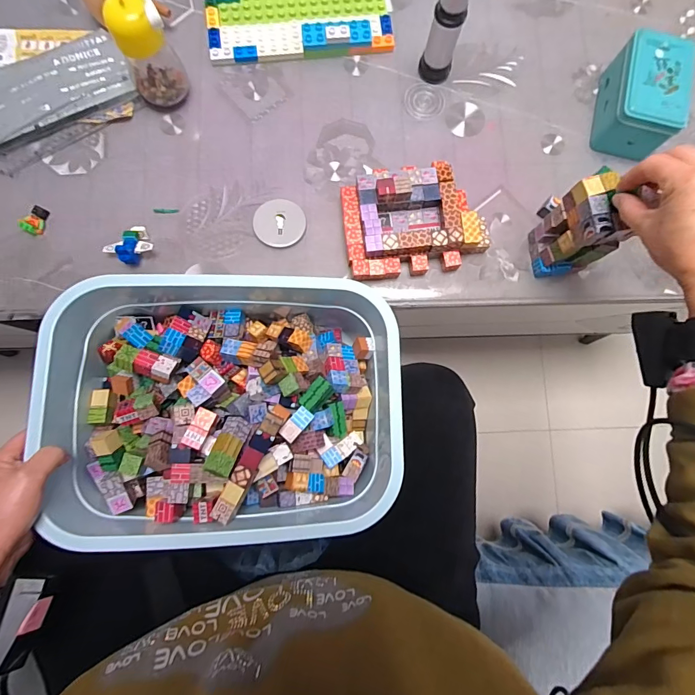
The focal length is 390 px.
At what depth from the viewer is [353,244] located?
48.9 centimetres

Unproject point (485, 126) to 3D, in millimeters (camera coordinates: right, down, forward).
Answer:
(191, -305, 544)

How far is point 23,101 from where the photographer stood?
19.17 inches

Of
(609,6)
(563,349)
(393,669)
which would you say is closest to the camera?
(393,669)

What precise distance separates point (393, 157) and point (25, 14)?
54.9 centimetres

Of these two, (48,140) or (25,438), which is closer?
(25,438)

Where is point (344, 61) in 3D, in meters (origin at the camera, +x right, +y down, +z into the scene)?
(-0.005, -0.399, 0.548)

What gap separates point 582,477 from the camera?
2.896 ft

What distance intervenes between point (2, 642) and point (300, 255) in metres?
0.458

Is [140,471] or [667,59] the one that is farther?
[667,59]

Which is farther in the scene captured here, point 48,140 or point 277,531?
point 48,140

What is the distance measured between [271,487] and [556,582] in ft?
1.409

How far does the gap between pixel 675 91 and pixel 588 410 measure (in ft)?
2.090

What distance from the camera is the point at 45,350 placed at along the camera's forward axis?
0.402m

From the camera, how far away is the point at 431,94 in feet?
1.791

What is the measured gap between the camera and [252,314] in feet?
1.749

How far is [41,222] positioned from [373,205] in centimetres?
41.3

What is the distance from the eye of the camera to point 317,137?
52.9 centimetres

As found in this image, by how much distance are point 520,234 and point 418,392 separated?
0.261m

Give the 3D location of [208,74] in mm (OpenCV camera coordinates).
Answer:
(-187, -368, 528)

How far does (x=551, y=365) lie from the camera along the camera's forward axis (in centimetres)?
92.7

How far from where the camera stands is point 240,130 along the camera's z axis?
0.524 m

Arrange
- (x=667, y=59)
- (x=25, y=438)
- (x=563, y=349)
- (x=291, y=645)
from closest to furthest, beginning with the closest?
(x=291, y=645), (x=25, y=438), (x=667, y=59), (x=563, y=349)
